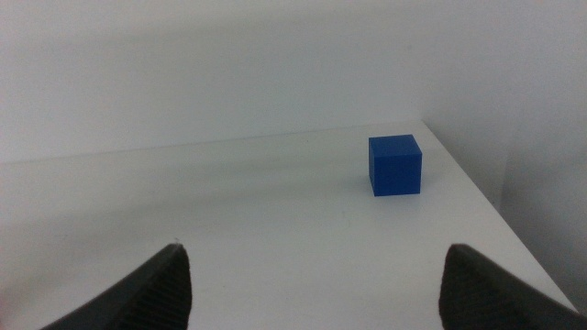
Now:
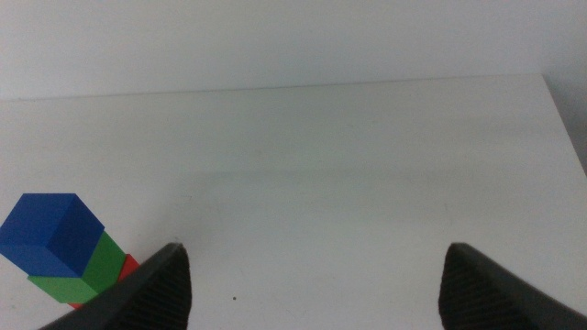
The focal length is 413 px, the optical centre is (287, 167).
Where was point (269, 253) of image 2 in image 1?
hidden
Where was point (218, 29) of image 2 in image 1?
[113, 86]
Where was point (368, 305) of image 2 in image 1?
[255, 308]
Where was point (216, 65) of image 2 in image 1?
[112, 125]
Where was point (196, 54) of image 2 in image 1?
[90, 113]
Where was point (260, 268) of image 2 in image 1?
hidden
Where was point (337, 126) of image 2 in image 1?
[232, 168]
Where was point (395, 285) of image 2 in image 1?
[286, 285]
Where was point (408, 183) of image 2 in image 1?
[301, 203]
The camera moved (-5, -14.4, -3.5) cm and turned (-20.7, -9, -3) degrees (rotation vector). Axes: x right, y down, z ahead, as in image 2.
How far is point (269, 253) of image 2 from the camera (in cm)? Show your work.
Same point in image 1: hidden, so can't triangulate
Depth by eye ≈ 44.9 cm
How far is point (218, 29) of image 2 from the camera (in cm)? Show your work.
Same point in image 1: (113, 86)
Lens distortion: small
Corrected for the turn = (113, 86) rotated by (20.7, 9, 3) degrees = (175, -88)
Shift in y = -88 - 29 = -117 px
Pixels from centre = -88 - 167 = -255 px
Depth = (focal length * move down - pixels from centre * move ahead) / shift = (413 * (-14.4) - (-255) * (-3.5)) / (-117) = (-5947.2 - 892.5) / (-117) = -6839.7 / (-117) = 58.5 cm
